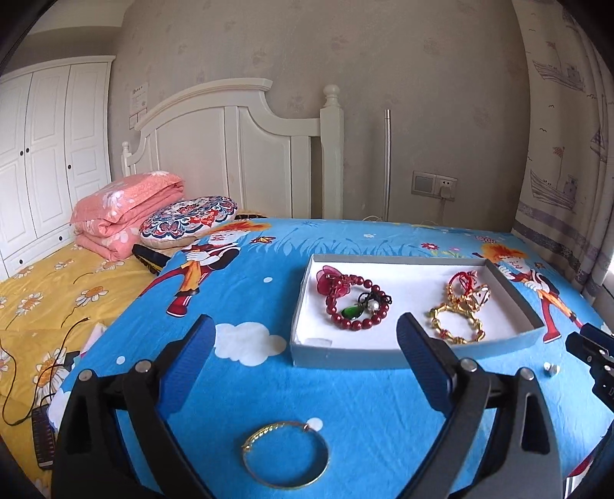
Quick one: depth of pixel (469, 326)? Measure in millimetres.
~224 millimetres
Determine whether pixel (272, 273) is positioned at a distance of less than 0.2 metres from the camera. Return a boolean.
false
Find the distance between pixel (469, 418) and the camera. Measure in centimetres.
~4.1 centimetres
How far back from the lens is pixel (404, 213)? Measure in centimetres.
~85.5 centimetres
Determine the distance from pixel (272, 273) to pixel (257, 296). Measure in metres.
~0.057 metres
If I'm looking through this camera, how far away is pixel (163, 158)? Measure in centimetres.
~112.1 centimetres
